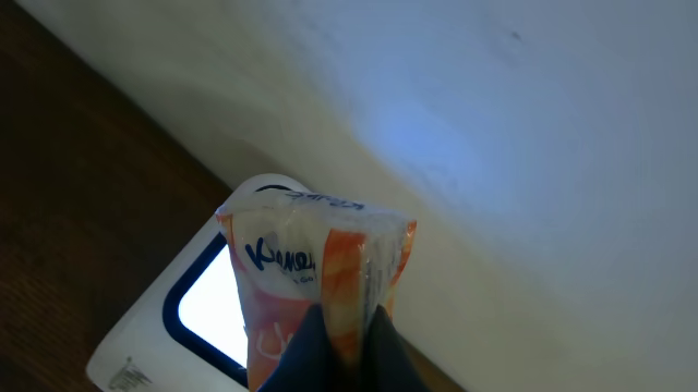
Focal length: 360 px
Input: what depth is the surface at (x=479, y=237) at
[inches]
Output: about 8.3 inches
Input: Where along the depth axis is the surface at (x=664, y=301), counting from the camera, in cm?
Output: about 18.4 centimetres
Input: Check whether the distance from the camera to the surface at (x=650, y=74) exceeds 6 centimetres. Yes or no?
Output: yes
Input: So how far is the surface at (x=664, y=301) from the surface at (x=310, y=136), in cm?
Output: about 21.4 centimetres
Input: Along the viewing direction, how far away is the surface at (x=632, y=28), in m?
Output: about 0.128 metres
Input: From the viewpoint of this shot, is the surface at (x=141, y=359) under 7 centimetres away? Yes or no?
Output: no
